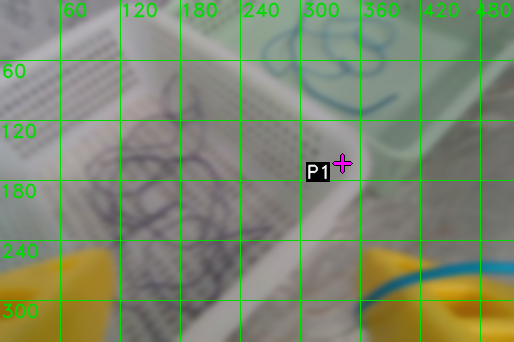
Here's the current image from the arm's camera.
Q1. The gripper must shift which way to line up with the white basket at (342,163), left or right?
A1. Right.

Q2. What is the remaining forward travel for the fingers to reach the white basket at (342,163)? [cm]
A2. 15.4 centimetres.

